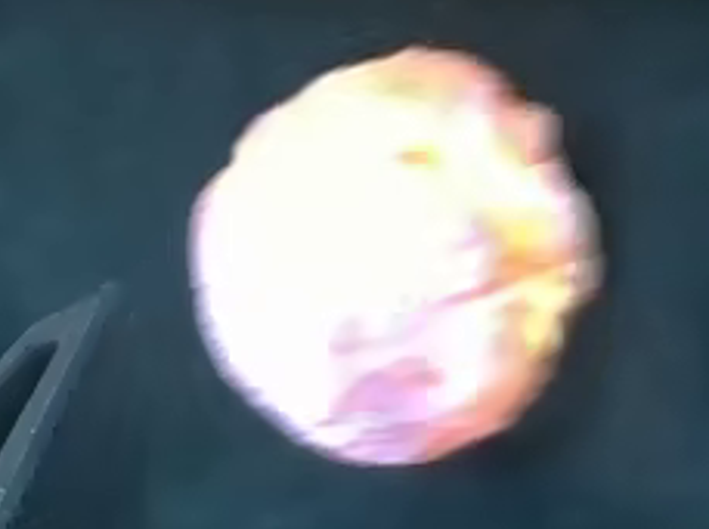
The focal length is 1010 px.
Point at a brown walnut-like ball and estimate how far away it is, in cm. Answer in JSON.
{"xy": [397, 252], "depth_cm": 16.8}
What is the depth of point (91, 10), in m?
0.21
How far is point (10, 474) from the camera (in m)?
0.09
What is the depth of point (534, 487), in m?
0.23
